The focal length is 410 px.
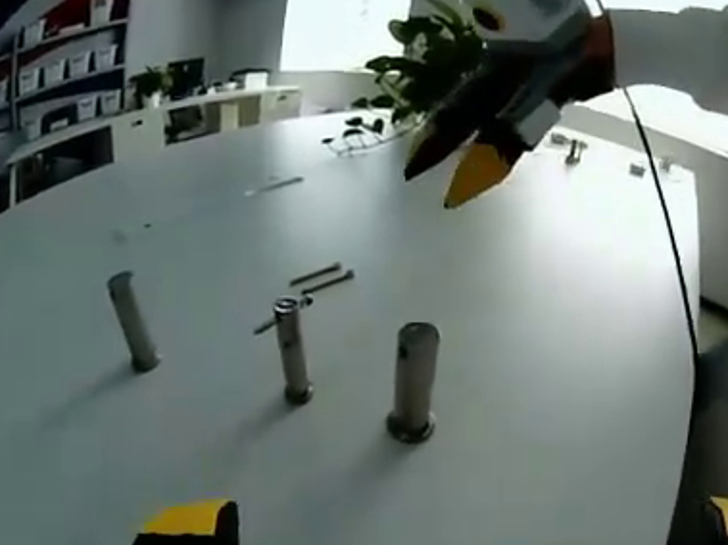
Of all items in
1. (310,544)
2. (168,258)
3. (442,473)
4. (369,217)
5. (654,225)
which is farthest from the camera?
(654,225)

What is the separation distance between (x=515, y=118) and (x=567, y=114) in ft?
7.694

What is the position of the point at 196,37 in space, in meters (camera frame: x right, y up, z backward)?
(-2.518, 3.287, -4.620)

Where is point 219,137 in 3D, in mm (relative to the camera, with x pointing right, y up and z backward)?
(-417, 381, -1043)

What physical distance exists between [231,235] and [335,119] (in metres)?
0.925

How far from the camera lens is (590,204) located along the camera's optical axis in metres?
0.618

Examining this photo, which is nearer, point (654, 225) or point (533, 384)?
point (533, 384)

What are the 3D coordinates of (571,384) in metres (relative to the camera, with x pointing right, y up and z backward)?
(0.139, -0.075, -0.239)

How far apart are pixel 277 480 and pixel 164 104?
342.8 centimetres

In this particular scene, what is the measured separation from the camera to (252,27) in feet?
13.962

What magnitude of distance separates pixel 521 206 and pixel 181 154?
2.487 ft

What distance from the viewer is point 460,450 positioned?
19.8 cm

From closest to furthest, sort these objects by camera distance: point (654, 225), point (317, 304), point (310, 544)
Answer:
point (310, 544) → point (317, 304) → point (654, 225)

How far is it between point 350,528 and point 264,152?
787 mm

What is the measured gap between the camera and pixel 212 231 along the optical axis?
45.6cm

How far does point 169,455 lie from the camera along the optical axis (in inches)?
7.58

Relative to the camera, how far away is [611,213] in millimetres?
588

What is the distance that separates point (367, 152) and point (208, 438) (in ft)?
2.323

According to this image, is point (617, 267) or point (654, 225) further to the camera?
point (654, 225)

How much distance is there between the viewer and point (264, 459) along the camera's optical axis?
19.4 centimetres

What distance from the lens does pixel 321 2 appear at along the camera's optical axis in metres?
3.399

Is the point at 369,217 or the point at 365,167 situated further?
the point at 365,167

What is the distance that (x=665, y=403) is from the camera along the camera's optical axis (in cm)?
21.4
